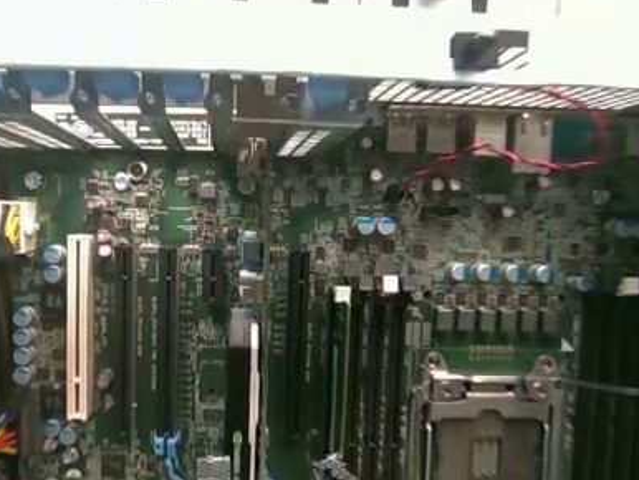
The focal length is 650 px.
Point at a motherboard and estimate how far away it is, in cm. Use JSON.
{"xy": [234, 320], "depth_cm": 24.8}
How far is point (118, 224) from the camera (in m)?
0.31
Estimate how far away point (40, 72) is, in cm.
18.3
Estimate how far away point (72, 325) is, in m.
0.30
